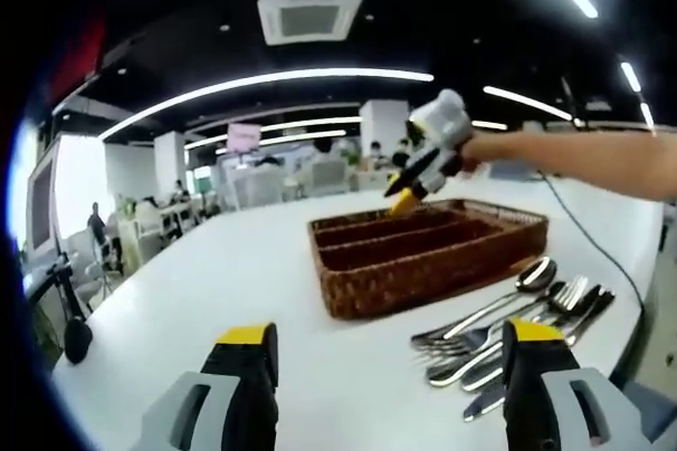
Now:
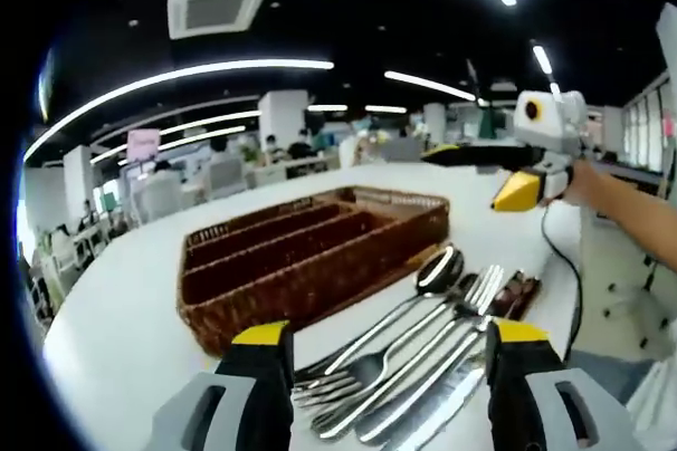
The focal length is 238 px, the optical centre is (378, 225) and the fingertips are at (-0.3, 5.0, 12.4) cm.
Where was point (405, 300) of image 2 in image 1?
[508, 294]
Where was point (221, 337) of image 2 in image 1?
[353, 303]
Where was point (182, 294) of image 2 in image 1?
[322, 263]
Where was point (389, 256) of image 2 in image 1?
[496, 258]
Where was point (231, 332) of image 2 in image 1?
[365, 299]
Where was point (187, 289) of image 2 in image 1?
[321, 262]
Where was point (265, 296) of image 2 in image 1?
[401, 273]
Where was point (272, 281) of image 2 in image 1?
[411, 263]
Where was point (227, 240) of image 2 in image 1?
[354, 229]
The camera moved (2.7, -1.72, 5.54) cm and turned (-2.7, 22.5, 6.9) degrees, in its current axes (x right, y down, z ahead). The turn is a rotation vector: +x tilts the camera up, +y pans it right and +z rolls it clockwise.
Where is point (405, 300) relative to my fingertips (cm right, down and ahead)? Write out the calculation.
Same point in image 1: (508, 294)
Lens distortion: too large to triangulate
Depth by eye ≈ 20.8 cm
Right of the camera ≈ 2.5 cm
Down from the camera ≈ 6.9 cm
From the fingertips = (right, down, depth) − fingertips = (2.5, 6.9, 20.8) − (-0.3, 5.0, 12.4) = (2.8, 1.9, 8.4) cm
Is that point where the fingertips would close? no
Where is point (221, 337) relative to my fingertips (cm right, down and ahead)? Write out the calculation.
Same point in image 1: (353, 303)
Lens distortion: too large to triangulate
Depth by eye ≈ 14.1 cm
Right of the camera ≈ -12.3 cm
Down from the camera ≈ 8.8 cm
From the fingertips = (right, down, depth) − fingertips = (-12.3, 8.8, 14.1) − (-0.3, 5.0, 12.4) = (-12.0, 3.8, 1.7) cm
Is that point where the fingertips would close? no
